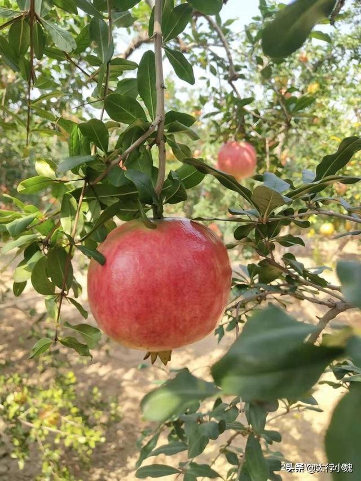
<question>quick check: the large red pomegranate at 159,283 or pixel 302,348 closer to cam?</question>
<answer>Pixel 302,348 is the nearer one.</answer>
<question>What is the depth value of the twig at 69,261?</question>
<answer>Somewhere near 45.2 cm.</answer>
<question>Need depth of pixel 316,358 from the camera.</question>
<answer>The depth is 23.9 cm.</answer>
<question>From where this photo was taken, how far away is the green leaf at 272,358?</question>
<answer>Around 24.0 cm.</answer>
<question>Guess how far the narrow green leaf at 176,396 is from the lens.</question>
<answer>The depth is 25.5 cm.</answer>
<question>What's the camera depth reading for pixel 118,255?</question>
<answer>The depth is 42.1 cm.</answer>
